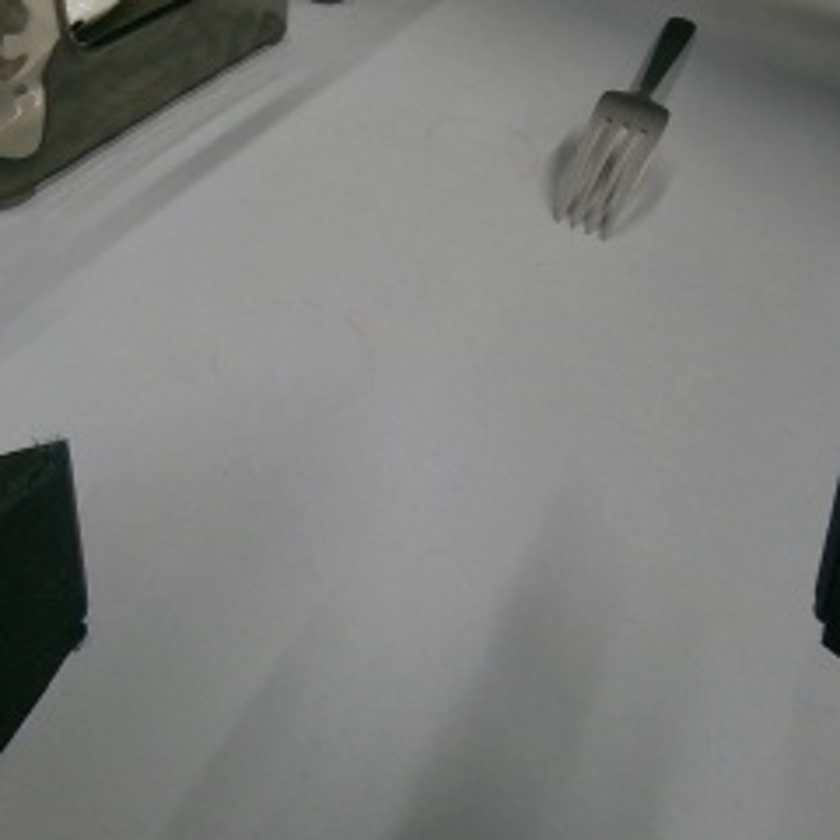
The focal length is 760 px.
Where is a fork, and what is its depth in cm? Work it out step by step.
Location: (624, 127)
Edge pixels: (595, 107), (658, 136)
Apparent span = sqrt((658 - 595)**2 + (136 - 107)**2) = 69 px
Actual span ~ 2.3 cm
Distance from the camera = focal length * actual span / apparent span = 760 * 2.3 / 69 = 25.3 cm
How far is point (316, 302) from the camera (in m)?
0.20
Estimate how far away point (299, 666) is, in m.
0.14
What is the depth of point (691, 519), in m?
0.17
